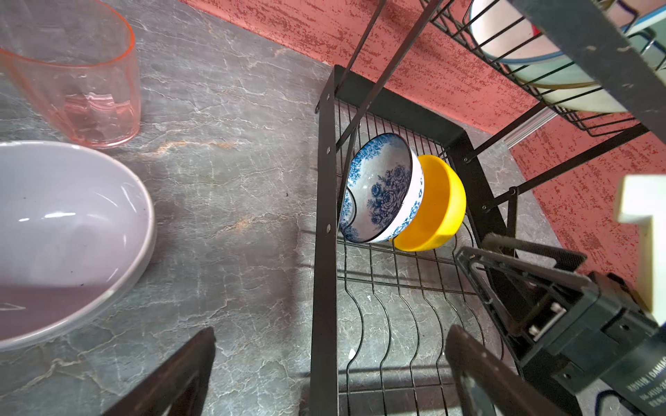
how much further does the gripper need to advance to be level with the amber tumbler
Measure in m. 0.178
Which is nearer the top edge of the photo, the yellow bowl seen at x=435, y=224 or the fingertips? the yellow bowl seen at x=435, y=224
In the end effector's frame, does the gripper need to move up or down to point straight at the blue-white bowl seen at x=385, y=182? down
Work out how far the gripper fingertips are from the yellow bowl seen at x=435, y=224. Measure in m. 0.186
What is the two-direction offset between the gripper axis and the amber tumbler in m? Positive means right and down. [-0.223, -0.110]
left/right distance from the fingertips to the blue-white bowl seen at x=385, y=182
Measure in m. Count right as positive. 0.073
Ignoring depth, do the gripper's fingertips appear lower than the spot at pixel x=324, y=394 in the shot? no
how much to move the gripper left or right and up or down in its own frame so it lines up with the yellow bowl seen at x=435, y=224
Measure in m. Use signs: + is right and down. [0.111, 0.036]
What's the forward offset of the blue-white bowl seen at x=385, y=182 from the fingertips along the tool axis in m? 0.217
